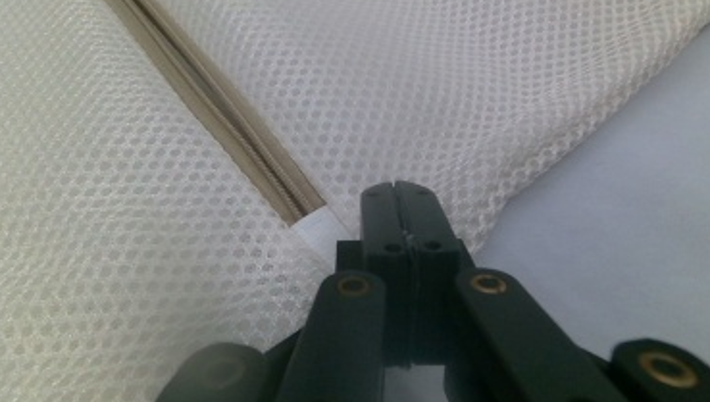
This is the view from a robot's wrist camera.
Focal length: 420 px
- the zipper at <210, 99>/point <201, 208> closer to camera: point <201, 208>
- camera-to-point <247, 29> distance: 13.7 cm
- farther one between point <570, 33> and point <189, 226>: point <570, 33>
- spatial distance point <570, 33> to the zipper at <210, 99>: 12.3 cm
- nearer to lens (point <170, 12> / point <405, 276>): point <405, 276>
